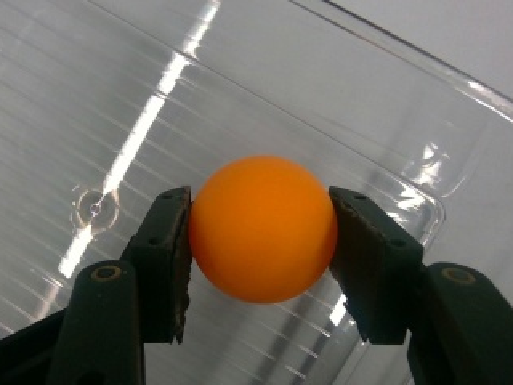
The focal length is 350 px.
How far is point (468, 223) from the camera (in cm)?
14.9
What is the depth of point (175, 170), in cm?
15.6
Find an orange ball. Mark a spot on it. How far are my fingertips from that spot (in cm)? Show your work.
Where the fingertips would meet: at (258, 215), depth ≈ 11.4 cm
Orange ball: at (263, 225), depth ≈ 7.4 cm
Ahead = object depth − fingertip depth = 7.4 − 11.4 = -4.0 cm
Right of the fingertips ≈ -0.2 cm
Down from the fingertips ≈ -0.1 cm
Total distance = √(ahead² + right² + down²) = √((-4.0)² + (-0.2)² + (-0.1)²) = 4.0 cm
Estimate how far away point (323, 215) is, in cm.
7.9
